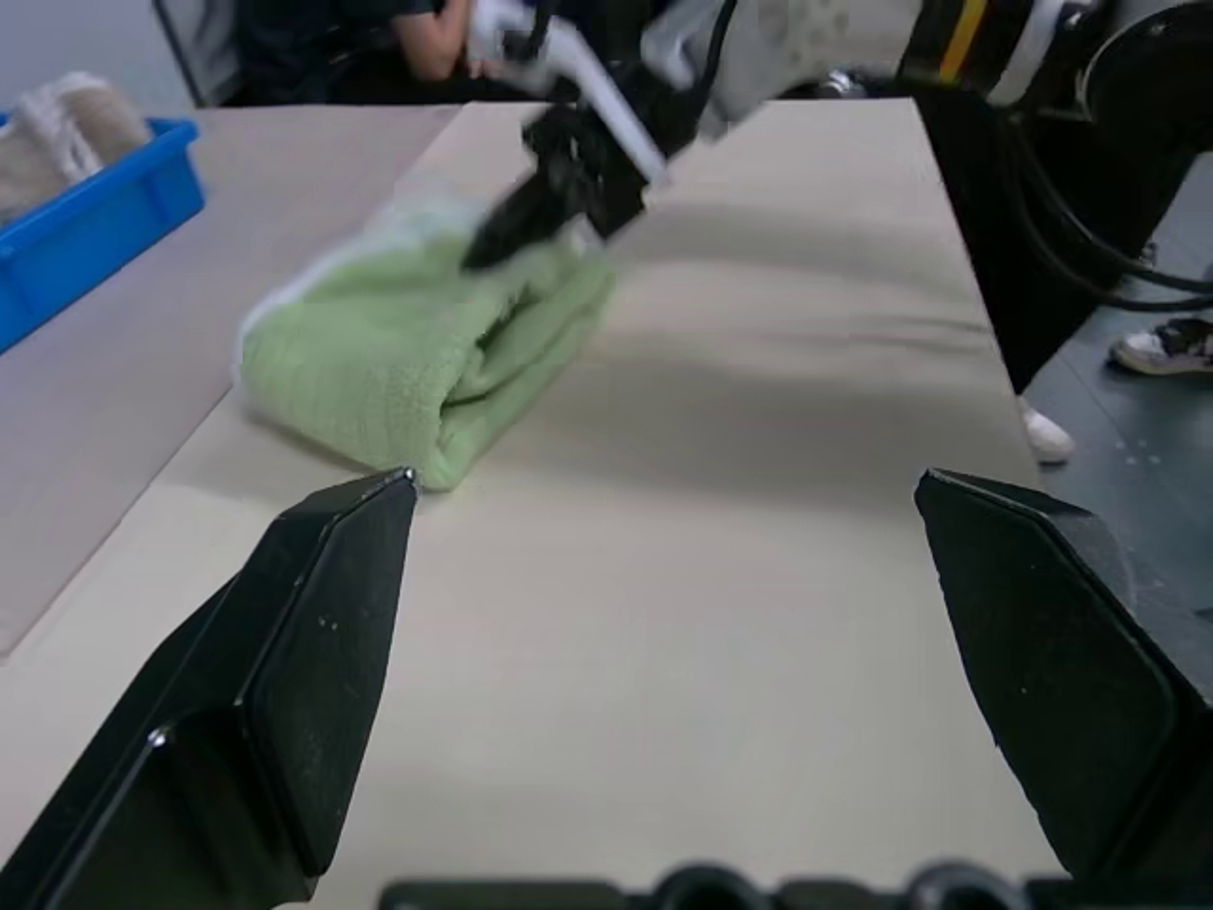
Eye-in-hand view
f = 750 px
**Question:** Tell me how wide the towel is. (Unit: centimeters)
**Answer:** 12.7 cm.

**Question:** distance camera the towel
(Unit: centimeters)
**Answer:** 30.5 cm.

